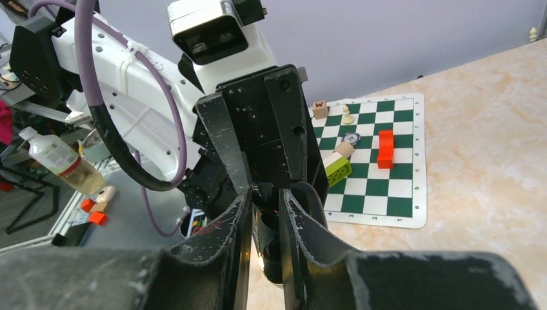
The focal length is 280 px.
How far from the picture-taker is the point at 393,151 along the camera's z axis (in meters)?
0.51

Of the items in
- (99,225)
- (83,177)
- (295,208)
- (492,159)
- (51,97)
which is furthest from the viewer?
(83,177)

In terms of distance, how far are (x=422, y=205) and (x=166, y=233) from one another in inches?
19.63

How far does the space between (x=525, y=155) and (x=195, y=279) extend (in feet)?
1.83

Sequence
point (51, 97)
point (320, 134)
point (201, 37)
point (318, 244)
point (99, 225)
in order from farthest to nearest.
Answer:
point (99, 225), point (320, 134), point (51, 97), point (201, 37), point (318, 244)

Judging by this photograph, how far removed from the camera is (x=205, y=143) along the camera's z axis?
344 millimetres

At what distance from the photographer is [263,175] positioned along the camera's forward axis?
0.735 feet

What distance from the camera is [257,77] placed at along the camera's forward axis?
19.3 centimetres

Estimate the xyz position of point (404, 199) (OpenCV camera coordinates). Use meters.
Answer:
(0.212, 0.069, 0.452)

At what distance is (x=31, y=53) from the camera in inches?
12.17

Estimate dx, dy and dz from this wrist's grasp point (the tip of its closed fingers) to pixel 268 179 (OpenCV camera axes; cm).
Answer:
(-0.1, -0.2, 7.6)

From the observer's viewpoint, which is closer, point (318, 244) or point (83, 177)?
point (318, 244)

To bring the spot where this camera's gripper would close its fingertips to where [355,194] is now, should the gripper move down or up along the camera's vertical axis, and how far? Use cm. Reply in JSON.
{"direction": "down", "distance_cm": 4.5}

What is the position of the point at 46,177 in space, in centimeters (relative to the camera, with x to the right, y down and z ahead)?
(-236.8, 21.9, 287.5)

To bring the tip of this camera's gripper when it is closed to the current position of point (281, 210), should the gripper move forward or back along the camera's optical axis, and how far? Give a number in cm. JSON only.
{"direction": "back", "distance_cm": 2.2}

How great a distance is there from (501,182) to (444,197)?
0.08 metres

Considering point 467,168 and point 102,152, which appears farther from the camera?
point 102,152

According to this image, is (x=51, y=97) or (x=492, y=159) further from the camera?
(x=492, y=159)

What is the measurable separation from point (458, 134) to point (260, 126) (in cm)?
45.0

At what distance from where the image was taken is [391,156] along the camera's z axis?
0.50 m

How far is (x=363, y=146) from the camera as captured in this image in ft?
1.84

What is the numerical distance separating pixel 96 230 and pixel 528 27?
1.13m

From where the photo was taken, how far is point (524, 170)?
0.41 m

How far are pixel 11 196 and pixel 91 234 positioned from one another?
126.11 inches

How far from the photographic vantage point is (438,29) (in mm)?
633

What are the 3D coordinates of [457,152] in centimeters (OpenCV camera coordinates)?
(31.5, -0.8, 47.5)

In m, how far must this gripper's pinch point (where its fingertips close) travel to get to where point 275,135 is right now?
0.07
